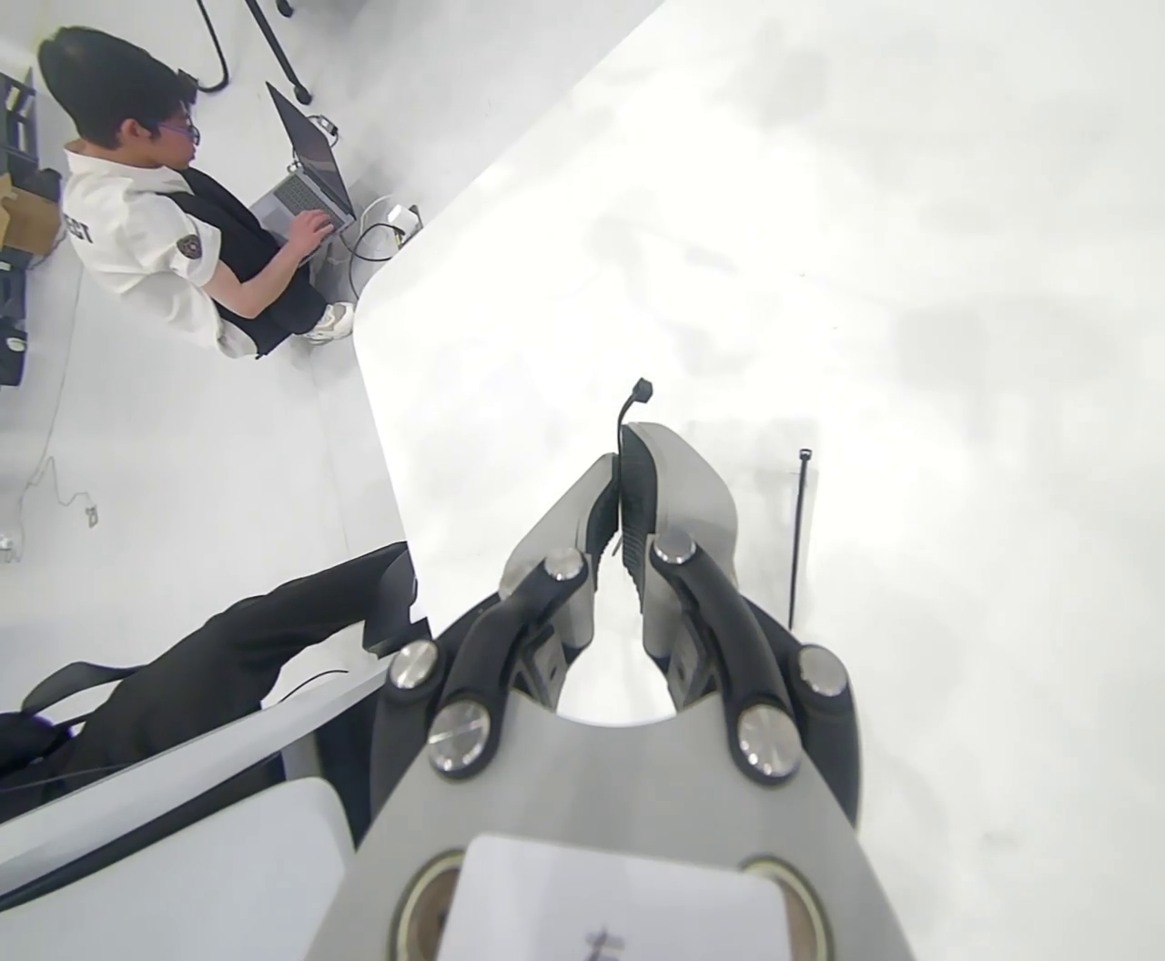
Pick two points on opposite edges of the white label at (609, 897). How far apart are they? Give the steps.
Real size ≈ 3.6 cm
Edge pixels: (454, 897), (782, 897)
Size in pixels = 782 - 454 = 328 px
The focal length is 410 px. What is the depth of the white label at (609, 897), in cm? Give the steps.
Depth = focal length × real size / size in pixels = 410 × 3.6 / 328 = 4.5 cm
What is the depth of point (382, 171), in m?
1.407
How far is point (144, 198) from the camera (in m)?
0.936
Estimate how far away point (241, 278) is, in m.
1.174
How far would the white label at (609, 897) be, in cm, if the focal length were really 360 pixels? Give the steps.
Depth = focal length × real size / size in pixels = 360 × 3.6 / 328 = 4.0 cm
